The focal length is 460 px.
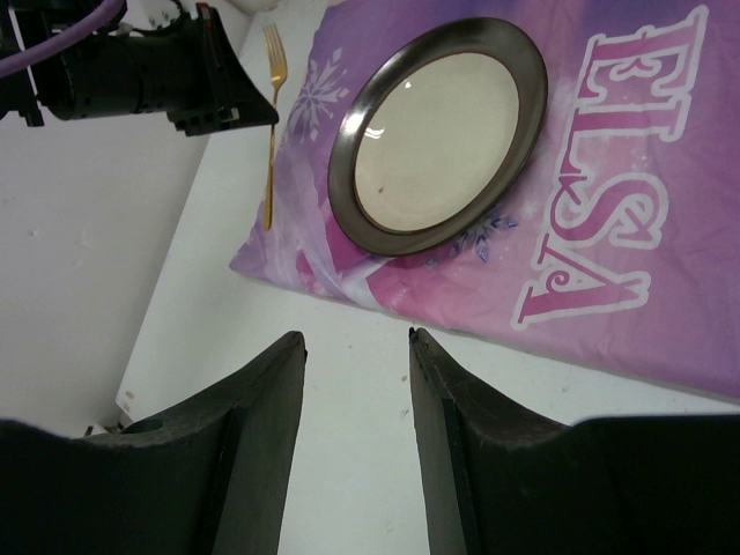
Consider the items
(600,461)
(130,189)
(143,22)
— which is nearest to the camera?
(600,461)

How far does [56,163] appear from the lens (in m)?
0.638

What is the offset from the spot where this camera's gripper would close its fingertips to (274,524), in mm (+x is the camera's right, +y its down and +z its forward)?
(-16, 34, -49)

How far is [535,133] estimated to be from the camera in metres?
0.321

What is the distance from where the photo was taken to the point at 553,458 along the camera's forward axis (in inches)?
1.49

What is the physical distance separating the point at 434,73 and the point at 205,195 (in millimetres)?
429

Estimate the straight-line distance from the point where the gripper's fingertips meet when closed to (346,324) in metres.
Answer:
0.289

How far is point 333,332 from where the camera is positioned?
44.4 cm

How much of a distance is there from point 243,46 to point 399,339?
636mm

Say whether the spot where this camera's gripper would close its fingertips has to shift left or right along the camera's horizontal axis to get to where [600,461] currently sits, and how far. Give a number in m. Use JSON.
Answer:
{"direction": "right", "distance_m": 0.021}

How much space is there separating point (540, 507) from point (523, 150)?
32.2 centimetres

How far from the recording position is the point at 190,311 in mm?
641

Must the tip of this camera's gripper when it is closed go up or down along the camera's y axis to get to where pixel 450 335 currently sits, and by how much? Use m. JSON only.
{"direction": "down", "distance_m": 0.024}

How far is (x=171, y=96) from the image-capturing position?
0.359 metres

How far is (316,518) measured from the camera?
396 millimetres

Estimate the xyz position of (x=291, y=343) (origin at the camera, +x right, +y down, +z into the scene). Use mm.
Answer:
(-23, 18, 129)

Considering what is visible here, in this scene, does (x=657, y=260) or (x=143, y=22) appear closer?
(x=657, y=260)

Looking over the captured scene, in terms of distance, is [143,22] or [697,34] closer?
[697,34]

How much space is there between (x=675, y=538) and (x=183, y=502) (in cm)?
5.1

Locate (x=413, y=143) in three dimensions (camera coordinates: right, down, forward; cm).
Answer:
(3.9, -12.8, 42.8)

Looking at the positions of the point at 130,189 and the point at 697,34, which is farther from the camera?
the point at 130,189

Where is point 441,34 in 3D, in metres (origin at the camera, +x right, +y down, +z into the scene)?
(0.063, -0.226, 0.416)

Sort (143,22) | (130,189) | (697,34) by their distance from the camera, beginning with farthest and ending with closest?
(130,189), (143,22), (697,34)

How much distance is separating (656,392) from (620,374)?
21 mm

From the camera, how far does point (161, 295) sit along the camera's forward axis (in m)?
0.718

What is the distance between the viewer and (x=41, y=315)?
655mm

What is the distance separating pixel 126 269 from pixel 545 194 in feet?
2.135
